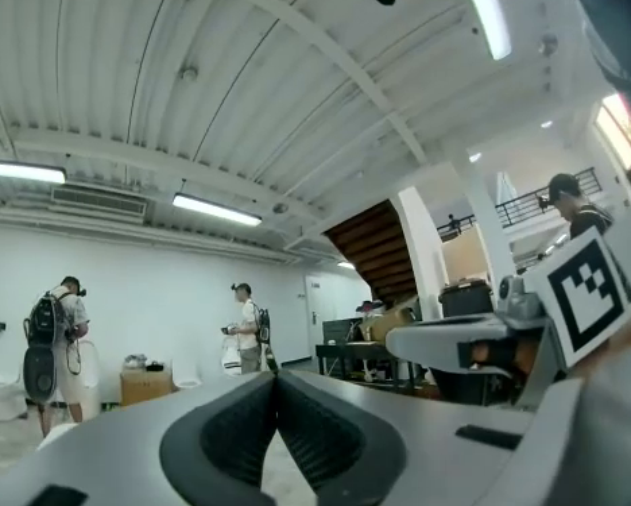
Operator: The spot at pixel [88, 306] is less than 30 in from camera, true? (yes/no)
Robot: No
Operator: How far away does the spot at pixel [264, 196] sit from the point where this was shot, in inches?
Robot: 102.9 in from the camera.
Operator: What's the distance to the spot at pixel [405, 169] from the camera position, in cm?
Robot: About 245.9 cm from the camera.
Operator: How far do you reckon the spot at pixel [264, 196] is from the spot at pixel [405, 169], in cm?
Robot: That's roughly 180.9 cm.
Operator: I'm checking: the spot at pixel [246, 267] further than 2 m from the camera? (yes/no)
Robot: Yes
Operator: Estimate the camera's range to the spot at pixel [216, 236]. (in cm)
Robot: 362.8 cm.
